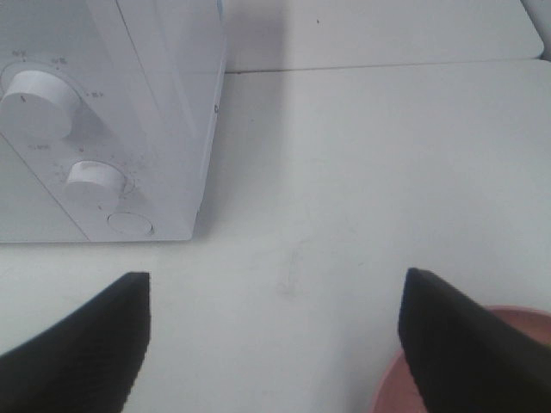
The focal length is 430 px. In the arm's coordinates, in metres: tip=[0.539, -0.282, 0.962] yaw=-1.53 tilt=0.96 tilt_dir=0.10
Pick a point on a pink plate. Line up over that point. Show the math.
Pink plate: at (397, 396)
Going straight down, the gripper lands at: (293, 412)
Gap right in the image ≈ 0.071 m
Gap up in the image ≈ 0.007 m
Image right, in the arm's axes = (cos(yaw), sin(yaw)) = (cos(-1.53), sin(-1.53)) = (0.041, -0.999)
Image up, in the arm's axes = (-sin(yaw), cos(yaw)) = (0.999, 0.041)
Move = gap right * image right + gap up * image up = 0.071 * (0.041, -0.999) + 0.007 * (0.999, 0.041) = (0.010, -0.071) m
Goal = tip + move = (0.539, -0.282) + (0.010, -0.071) = (0.549, -0.353) m
Length of the move = sqrt(0.010^2 + (-0.071)^2) = 0.072 m
Lined up already (within 0.02 m)? 0.072 >= 0.02, so no
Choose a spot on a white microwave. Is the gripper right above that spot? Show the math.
White microwave: at (112, 83)
Going straight down, the gripper lands at: (293, 412)
Gap right in the image ≈ -0.092 m
Gap up in the image ≈ 0.143 m
Image right, in the arm's axes = (cos(yaw), sin(yaw)) = (cos(-1.53), sin(-1.53)) = (0.041, -0.999)
Image up, in the arm's axes = (-sin(yaw), cos(yaw)) = (0.999, 0.041)
Move = gap right * image right + gap up * image up = -0.092 * (0.041, -0.999) + 0.143 * (0.999, 0.041) = (0.139, 0.098) m
Goal = tip + move = (0.539, -0.282) + (0.139, 0.098) = (0.678, -0.184) m
Length of the move = sqrt(0.139^2 + 0.098^2) = 0.170 m
Lined up (within 0.02 m)? 0.170 >= 0.02, so no
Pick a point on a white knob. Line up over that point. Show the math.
White knob: at (39, 105)
Going straight down, the gripper lands at: (293, 412)
Gap right in the image ≈ -0.128 m
Gap up in the image ≈ 0.127 m
Image right, in the arm's axes = (cos(yaw), sin(yaw)) = (cos(-1.53), sin(-1.53)) = (0.041, -0.999)
Image up, in the arm's axes = (-sin(yaw), cos(yaw)) = (0.999, 0.041)
Move = gap right * image right + gap up * image up = -0.128 * (0.041, -0.999) + 0.127 * (0.999, 0.041) = (0.122, 0.133) m
Goal = tip + move = (0.539, -0.282) + (0.122, 0.133) = (0.661, -0.149) m
Length of the move = sqrt(0.122^2 + 0.133^2) = 0.180 m
Lined up already (within 0.02 m)? 0.180 >= 0.02, so no
